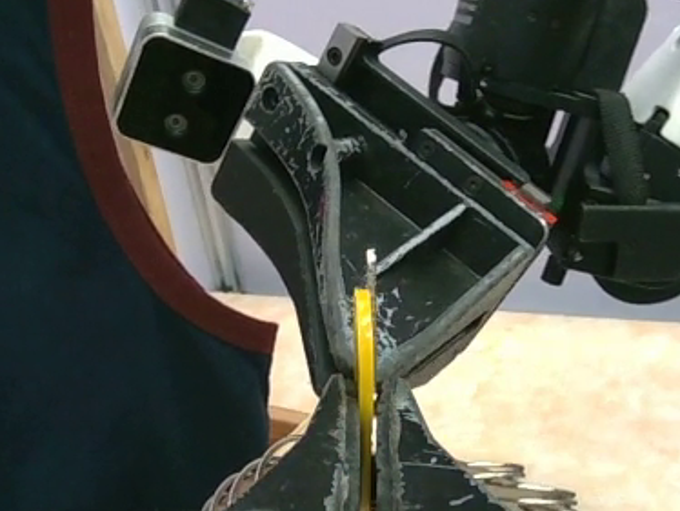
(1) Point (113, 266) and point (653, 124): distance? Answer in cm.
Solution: 23.5
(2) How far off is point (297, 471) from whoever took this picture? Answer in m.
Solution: 0.093
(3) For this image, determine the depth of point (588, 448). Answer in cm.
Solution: 51.4
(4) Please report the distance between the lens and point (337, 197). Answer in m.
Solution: 0.194
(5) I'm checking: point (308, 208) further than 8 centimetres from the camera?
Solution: Yes.
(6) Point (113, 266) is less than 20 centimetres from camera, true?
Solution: No.
